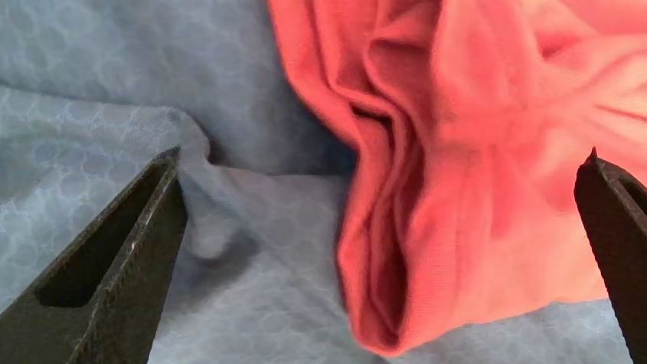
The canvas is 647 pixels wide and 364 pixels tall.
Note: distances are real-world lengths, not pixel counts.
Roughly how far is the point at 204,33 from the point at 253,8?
1.4 centimetres

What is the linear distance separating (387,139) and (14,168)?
0.094 meters

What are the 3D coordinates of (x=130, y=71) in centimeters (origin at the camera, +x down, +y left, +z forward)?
(-2.7, 4.8, 12.6)

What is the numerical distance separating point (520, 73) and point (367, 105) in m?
0.040

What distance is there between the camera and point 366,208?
12.7cm

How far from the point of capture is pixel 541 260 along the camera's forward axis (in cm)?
14.3

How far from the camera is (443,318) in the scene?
0.126m

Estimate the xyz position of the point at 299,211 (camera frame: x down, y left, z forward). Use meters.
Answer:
(0.008, 0.006, 0.131)

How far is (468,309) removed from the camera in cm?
13.5

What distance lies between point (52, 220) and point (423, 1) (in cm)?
10.6

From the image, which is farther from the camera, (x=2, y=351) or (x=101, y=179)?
(x=101, y=179)

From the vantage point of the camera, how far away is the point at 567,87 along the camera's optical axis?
0.138m

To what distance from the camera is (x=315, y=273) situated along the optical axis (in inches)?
5.22

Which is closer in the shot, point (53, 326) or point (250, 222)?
point (53, 326)

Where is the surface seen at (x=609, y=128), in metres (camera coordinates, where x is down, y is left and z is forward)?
(-0.017, -0.089, 0.150)

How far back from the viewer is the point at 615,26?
0.149m

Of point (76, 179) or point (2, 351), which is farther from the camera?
point (76, 179)

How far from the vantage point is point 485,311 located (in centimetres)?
14.3

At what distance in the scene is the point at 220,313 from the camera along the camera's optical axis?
140 millimetres

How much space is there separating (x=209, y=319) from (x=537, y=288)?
9.6 cm
